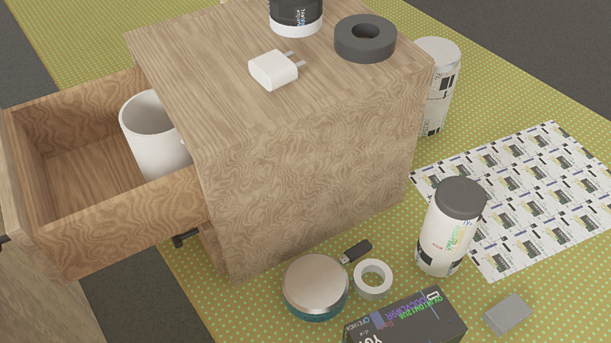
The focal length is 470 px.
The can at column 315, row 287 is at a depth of 58.1 centimeters.
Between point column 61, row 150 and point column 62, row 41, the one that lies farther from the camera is point column 62, row 41.
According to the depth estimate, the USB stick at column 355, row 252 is 64.1 centimeters from the camera.
